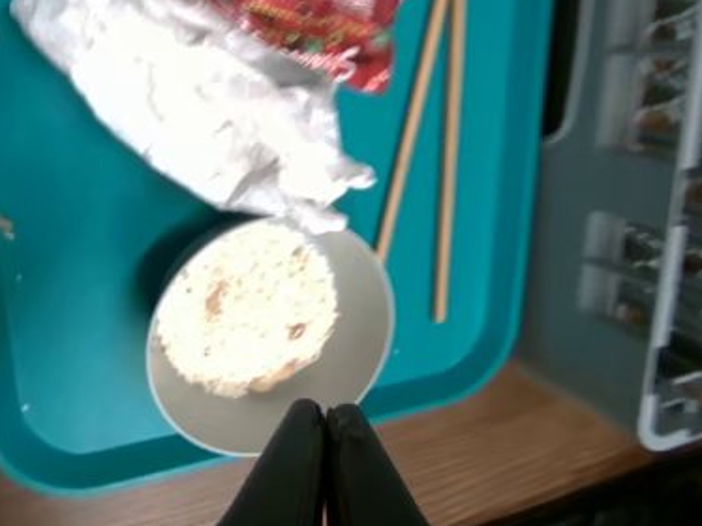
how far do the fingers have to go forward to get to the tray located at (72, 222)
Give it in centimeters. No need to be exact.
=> 18
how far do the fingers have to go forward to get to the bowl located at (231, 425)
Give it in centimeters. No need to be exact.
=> 15
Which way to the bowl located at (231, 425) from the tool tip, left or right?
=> left
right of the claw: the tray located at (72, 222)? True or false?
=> false
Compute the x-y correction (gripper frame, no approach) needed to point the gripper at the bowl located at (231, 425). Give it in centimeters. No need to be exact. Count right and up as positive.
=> [-5, -16]
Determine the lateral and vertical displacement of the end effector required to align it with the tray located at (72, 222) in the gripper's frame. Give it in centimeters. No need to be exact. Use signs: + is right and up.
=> [-12, -5]
